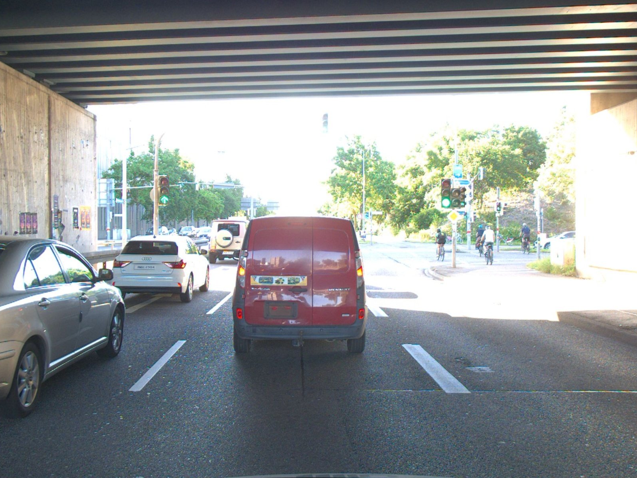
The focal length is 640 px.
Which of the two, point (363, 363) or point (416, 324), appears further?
point (416, 324)

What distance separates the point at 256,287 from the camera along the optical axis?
783cm

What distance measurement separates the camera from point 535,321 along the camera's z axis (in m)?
11.7

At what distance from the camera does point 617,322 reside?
1057 centimetres

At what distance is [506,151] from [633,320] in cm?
6149

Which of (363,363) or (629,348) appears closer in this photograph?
(363,363)

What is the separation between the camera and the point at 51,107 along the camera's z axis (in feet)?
53.4

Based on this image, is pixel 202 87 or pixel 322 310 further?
pixel 202 87

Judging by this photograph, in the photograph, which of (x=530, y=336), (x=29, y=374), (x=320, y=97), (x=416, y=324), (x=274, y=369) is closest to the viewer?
(x=29, y=374)

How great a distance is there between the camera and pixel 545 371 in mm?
7475

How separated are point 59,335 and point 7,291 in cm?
88

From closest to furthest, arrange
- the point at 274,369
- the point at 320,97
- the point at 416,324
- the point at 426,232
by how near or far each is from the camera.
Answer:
the point at 274,369, the point at 416,324, the point at 320,97, the point at 426,232

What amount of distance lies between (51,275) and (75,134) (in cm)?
1295

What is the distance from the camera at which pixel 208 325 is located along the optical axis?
10.7 metres

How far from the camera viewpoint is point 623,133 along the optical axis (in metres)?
17.1

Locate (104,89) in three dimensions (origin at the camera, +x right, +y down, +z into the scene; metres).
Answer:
(-5.81, -3.88, 17.38)

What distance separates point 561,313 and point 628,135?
7017mm

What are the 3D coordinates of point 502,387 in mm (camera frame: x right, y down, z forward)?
(1919, 1475, 6726)

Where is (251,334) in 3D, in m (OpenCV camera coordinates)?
(-0.81, 1.10, 7.78)

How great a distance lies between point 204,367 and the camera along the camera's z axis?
749 cm

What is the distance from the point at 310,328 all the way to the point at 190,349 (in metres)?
1.88

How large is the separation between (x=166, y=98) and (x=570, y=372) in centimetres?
1507

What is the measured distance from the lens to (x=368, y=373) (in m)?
7.50
